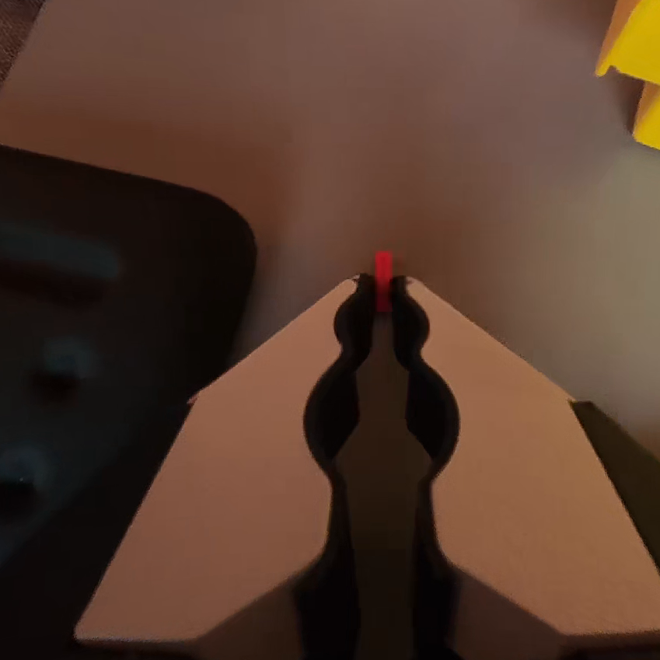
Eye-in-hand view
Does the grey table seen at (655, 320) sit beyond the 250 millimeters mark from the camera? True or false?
False
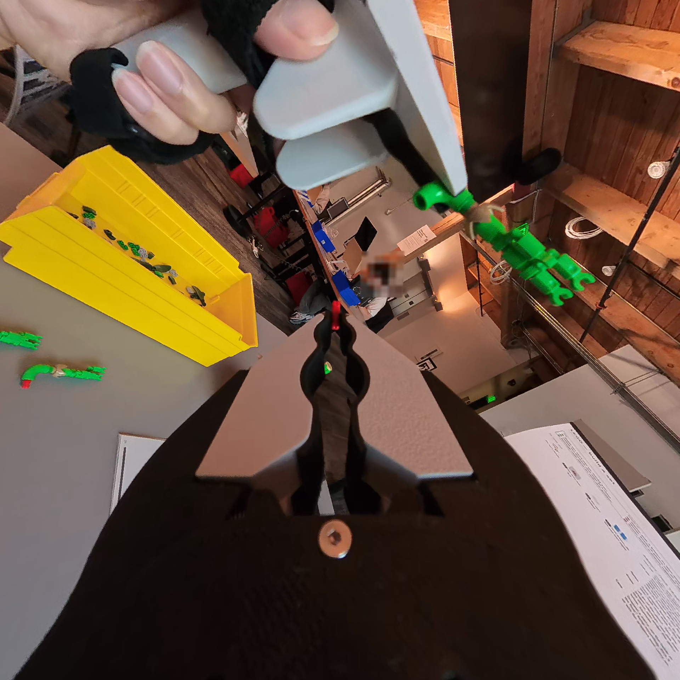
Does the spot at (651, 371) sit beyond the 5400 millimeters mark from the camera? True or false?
False
